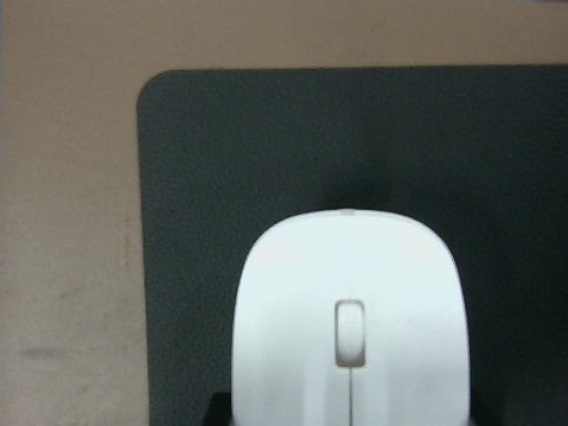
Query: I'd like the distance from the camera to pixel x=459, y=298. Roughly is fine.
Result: The camera is separated from pixel x=459, y=298 by 5 inches.
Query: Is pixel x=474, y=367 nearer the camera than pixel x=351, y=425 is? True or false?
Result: False.
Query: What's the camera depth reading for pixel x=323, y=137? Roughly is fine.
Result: The camera is separated from pixel x=323, y=137 by 6 inches.
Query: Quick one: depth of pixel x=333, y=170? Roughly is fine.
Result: From the viewpoint of this photo, pixel x=333, y=170 is 6 inches away.
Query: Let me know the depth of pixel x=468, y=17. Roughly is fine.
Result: The distance from the camera to pixel x=468, y=17 is 6 inches.
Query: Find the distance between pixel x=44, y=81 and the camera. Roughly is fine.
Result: Measured from the camera, pixel x=44, y=81 is 7 inches away.
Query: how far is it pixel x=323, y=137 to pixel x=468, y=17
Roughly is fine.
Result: The Euclidean distance from pixel x=323, y=137 to pixel x=468, y=17 measures 2 inches.
